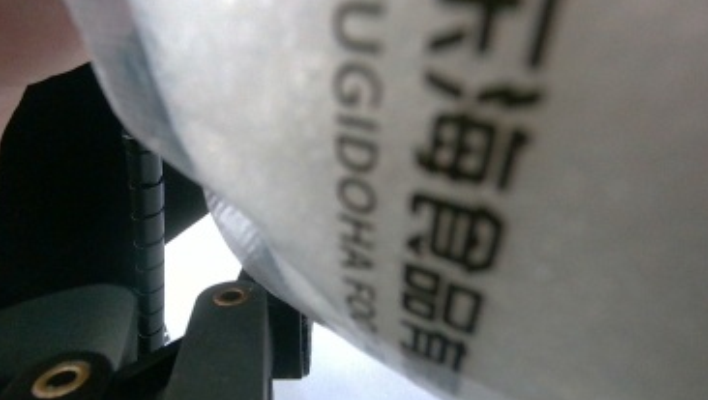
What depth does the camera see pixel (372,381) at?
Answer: approximately 212 mm
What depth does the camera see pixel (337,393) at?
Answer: approximately 214 mm
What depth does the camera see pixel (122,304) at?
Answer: approximately 203 mm
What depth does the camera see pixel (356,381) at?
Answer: approximately 215 mm
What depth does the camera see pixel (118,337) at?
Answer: approximately 188 mm
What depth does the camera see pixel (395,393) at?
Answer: approximately 204 mm
